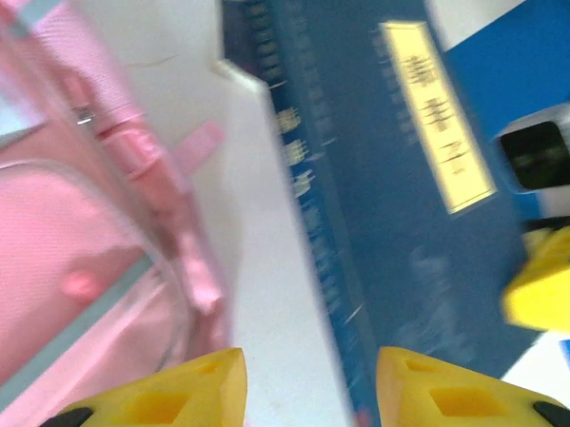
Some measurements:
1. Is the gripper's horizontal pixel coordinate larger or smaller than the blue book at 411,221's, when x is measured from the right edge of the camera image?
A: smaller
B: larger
B
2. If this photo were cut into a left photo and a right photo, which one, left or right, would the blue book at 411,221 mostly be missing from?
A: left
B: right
A
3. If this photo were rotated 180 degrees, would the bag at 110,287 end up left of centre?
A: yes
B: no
B
